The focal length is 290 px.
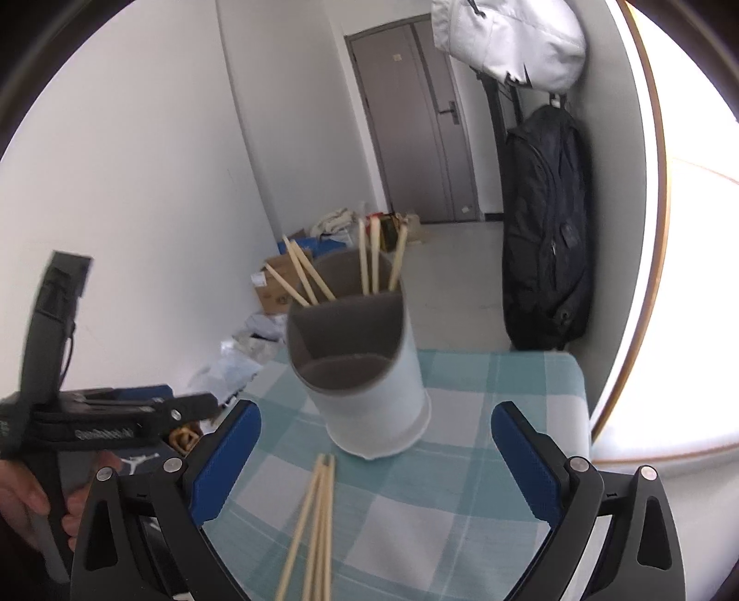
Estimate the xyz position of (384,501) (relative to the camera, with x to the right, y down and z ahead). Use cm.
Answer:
(0.5, 16.2, 21.9)

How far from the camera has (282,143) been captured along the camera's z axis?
4.446 feet

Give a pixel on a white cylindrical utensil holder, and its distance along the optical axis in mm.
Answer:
[369, 393], 210 mm

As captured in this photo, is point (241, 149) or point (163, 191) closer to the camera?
point (163, 191)

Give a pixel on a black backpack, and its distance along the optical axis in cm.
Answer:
[545, 230], 35.3 cm

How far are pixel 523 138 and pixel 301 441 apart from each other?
526mm

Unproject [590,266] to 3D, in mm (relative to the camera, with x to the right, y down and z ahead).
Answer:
(349, -90, 368)

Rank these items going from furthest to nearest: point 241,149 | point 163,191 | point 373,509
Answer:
point 241,149 → point 163,191 → point 373,509

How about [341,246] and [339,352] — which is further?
[341,246]

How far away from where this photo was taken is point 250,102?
106.8 cm

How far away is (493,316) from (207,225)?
1265 millimetres

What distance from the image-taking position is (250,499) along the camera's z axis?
0.767ft

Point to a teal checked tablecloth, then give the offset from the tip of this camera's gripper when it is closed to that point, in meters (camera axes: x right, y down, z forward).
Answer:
(462, 416), offset (0.088, 0.066, 0.154)

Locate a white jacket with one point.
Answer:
[508, 36]

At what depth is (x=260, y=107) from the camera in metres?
1.14

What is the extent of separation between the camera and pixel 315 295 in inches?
10.65

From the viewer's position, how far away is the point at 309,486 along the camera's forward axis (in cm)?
24.3

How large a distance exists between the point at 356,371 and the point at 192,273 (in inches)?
41.74

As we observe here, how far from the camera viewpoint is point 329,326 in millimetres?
259

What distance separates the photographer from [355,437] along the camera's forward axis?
0.24m

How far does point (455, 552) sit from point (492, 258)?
1.67 metres
